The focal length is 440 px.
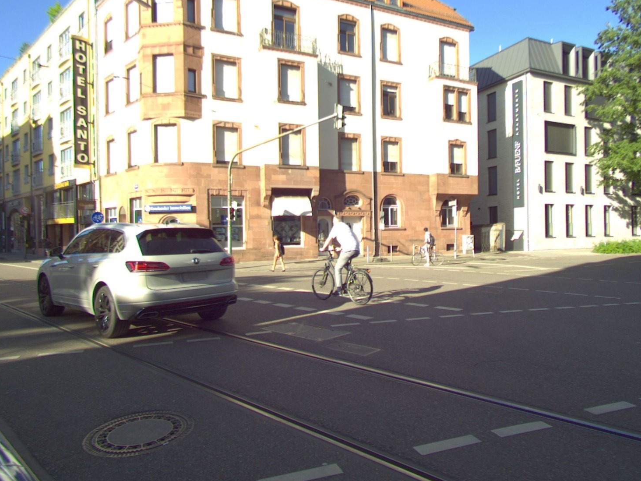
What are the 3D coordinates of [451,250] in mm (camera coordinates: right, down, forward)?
(9079, 659, 29838)

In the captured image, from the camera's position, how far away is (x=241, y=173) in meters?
24.0

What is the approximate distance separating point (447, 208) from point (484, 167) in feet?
23.9

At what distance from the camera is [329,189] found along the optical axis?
2609 cm

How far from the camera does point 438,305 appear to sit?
9302 mm

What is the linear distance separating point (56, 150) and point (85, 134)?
7830 mm

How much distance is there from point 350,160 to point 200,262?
2215cm

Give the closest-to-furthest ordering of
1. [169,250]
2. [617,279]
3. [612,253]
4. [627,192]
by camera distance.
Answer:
[169,250], [617,279], [612,253], [627,192]

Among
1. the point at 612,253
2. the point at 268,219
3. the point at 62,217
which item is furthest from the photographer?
the point at 62,217

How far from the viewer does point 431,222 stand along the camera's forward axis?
29.0 metres

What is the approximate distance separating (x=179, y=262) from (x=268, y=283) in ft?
4.44

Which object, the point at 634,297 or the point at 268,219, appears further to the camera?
the point at 268,219

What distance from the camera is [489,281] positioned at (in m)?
14.6

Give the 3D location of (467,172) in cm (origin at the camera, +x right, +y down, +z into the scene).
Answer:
(1006, -448, 2925)

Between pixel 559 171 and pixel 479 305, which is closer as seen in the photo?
pixel 479 305

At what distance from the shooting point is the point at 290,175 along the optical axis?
24308 mm

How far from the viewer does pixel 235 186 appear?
2391cm

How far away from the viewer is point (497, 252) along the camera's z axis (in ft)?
104

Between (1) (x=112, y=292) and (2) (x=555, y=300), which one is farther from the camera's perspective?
(2) (x=555, y=300)

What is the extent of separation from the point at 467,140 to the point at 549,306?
22.2 m

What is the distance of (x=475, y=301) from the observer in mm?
9981

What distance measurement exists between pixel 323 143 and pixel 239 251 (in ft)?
68.1

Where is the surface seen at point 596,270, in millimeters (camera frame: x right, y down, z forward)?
(12410, 1291, 19198)
